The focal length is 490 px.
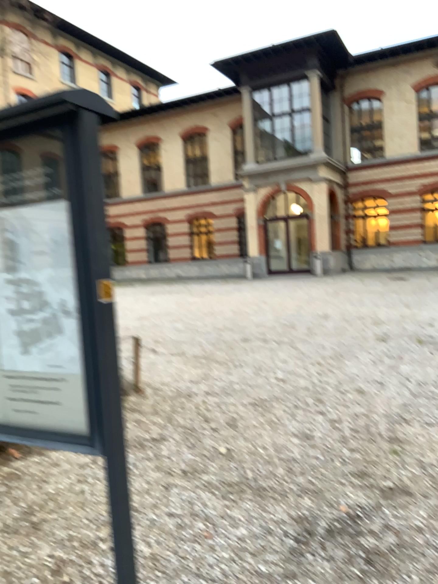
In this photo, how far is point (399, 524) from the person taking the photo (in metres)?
2.58

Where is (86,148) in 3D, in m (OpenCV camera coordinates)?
(-0.42, -0.44, 1.58)

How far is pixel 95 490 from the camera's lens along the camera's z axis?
3.06 metres

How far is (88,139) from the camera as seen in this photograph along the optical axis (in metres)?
1.59

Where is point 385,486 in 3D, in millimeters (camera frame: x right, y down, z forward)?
(1019, 1219, 2980)

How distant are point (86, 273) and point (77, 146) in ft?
1.34

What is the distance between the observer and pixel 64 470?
133 inches

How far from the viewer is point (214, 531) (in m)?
2.57

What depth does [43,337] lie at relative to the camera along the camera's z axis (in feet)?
5.67

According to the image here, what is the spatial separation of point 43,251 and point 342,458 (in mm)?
2582

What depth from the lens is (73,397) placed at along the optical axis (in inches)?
66.4

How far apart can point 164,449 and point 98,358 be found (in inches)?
88.1

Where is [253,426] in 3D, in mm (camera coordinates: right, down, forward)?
(286, 1147, 3984)

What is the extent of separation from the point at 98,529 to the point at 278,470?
47.7 inches

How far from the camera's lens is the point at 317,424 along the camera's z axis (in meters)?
3.99

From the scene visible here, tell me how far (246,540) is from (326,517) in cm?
49

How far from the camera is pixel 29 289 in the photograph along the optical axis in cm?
173

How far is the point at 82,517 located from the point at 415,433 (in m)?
2.48
